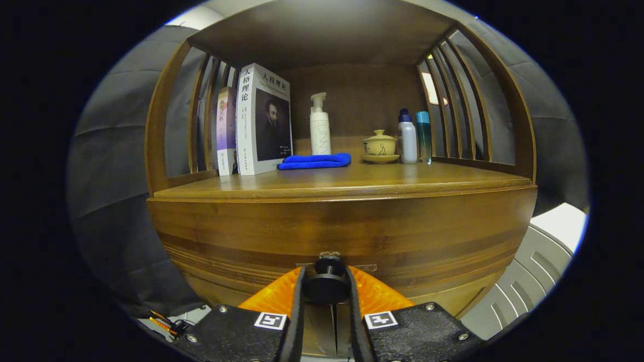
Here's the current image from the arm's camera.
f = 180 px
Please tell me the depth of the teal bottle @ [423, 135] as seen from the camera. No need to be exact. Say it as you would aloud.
Fourteen inches.
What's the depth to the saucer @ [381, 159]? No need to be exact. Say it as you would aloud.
Fourteen inches.
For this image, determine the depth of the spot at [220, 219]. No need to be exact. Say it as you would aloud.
Six inches.
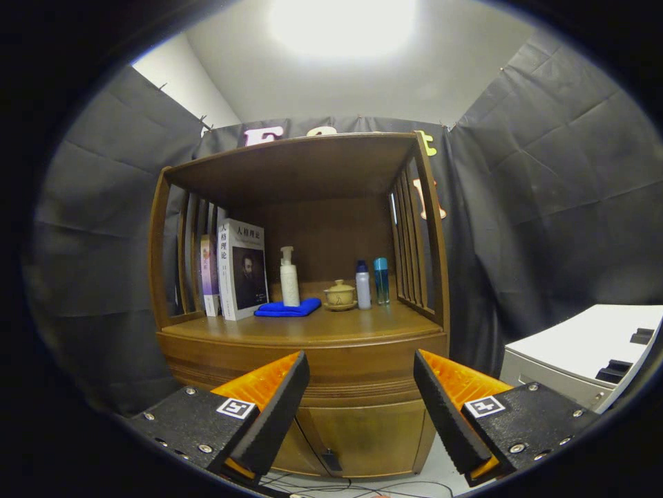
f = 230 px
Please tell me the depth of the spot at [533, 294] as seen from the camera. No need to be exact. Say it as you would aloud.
Twenty-seven inches.
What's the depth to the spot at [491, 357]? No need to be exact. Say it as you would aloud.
Thirty-four inches.
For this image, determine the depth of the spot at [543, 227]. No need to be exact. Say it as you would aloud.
Twenty-five inches.
